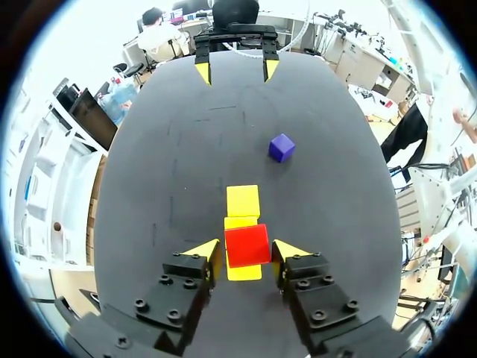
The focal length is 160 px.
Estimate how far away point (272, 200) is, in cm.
24.2
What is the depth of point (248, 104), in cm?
32.0
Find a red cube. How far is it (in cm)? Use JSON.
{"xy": [247, 245], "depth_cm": 10.9}
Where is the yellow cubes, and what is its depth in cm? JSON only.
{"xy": [243, 201], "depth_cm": 14.8}
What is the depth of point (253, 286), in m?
0.194
